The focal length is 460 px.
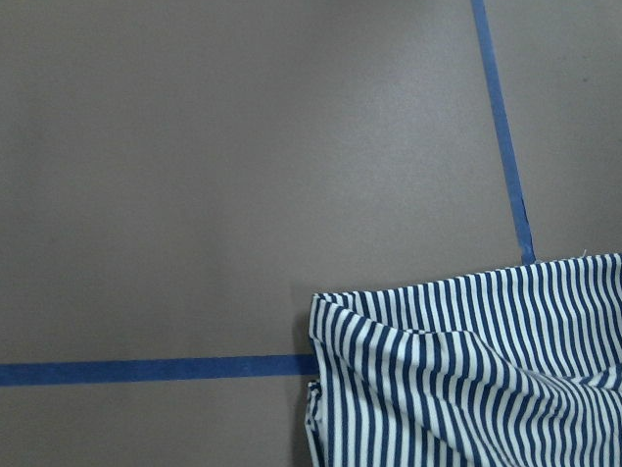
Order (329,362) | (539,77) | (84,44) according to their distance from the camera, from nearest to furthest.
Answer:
(329,362) → (84,44) → (539,77)

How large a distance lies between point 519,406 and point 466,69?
21.2 centimetres

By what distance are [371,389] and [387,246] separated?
0.080 metres

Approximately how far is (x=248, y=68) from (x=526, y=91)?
187 millimetres

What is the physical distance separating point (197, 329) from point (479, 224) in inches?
6.78

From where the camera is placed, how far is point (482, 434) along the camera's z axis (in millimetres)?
220

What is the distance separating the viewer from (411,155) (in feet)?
0.917

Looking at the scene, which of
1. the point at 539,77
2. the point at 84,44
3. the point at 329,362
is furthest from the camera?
the point at 539,77

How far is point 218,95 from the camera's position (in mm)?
272

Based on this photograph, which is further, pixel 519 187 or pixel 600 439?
pixel 519 187

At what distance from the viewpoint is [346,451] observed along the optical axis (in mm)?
212

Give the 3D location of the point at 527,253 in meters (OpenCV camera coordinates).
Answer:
(0.129, 0.012, 0.272)

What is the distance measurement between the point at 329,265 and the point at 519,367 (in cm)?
11.4

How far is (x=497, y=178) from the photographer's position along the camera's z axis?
28.5 centimetres

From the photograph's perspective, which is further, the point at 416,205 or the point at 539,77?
the point at 539,77

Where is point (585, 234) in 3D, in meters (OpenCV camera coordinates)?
(0.170, 0.001, 0.283)

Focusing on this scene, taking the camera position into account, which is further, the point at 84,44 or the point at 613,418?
the point at 84,44

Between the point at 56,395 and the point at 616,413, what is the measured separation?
283mm

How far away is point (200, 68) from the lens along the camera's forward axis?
0.276m

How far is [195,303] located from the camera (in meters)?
0.233

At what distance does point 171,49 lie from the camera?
27.7 centimetres

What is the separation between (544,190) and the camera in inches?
11.33

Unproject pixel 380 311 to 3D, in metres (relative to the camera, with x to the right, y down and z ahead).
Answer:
(0.037, 0.041, 0.240)
